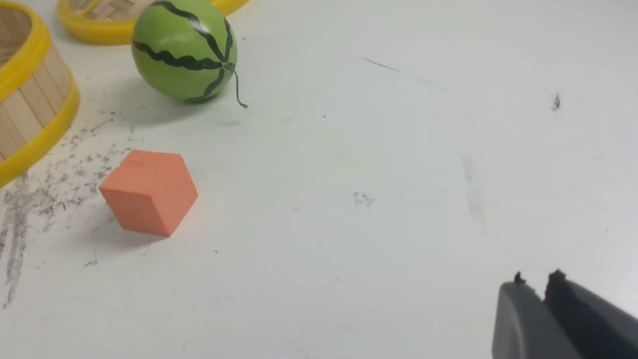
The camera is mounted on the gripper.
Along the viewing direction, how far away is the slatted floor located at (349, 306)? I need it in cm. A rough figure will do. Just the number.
can't see any slatted floor
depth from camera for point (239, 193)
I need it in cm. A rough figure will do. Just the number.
34
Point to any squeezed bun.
no squeezed bun visible
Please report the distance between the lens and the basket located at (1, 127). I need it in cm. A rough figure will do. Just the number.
37
